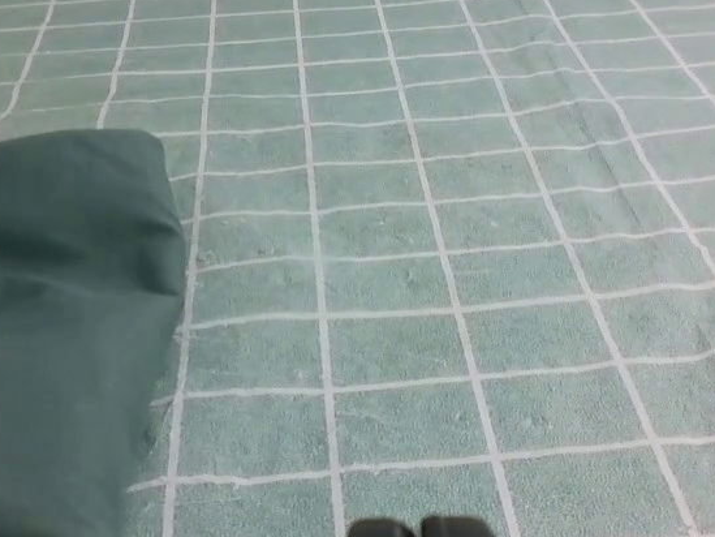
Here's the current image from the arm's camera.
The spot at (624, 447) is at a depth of 363 millimetres.
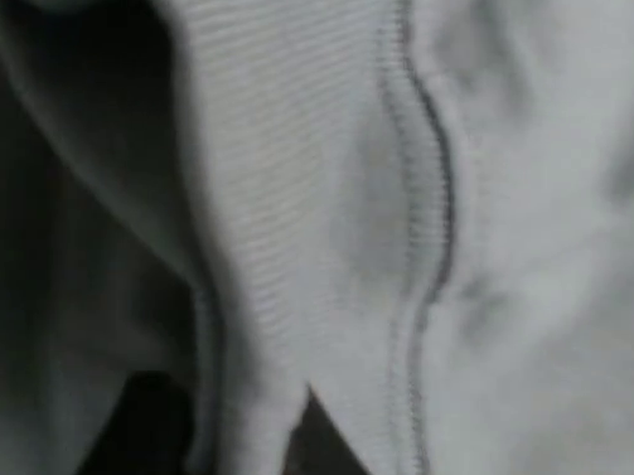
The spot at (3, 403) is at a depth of 126 millimetres.
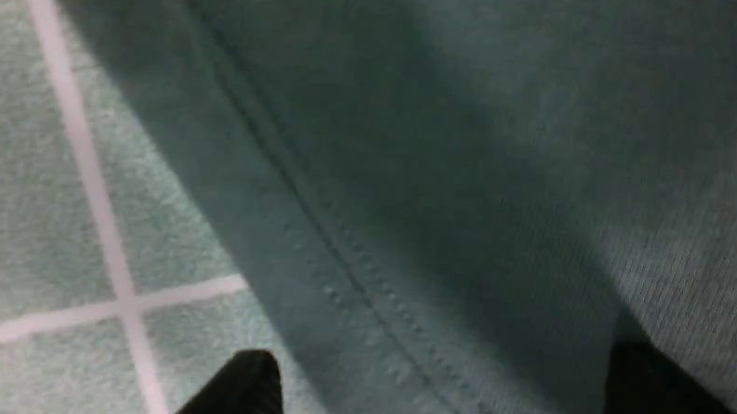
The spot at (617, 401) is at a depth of 110 millimetres.
